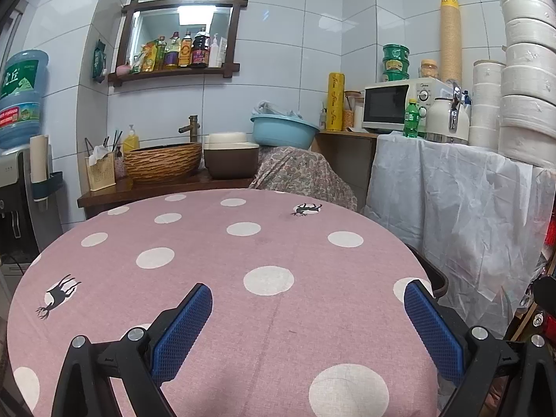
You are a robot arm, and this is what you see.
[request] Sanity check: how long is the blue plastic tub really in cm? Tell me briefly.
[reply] I make the blue plastic tub about 30.6cm.
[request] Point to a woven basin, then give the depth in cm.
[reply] (163, 161), 80.5cm
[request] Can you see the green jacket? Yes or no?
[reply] no
